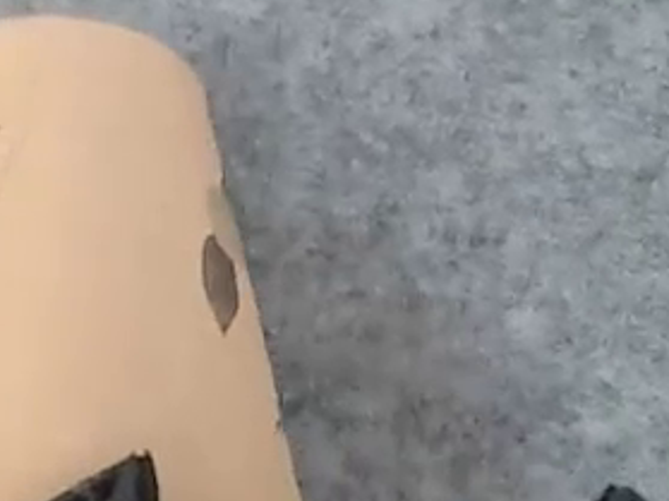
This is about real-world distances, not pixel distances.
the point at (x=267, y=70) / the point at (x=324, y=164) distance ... 24 mm
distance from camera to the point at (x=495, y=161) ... 230 mm
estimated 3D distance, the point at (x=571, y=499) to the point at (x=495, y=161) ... 69 mm
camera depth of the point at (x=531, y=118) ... 236 mm
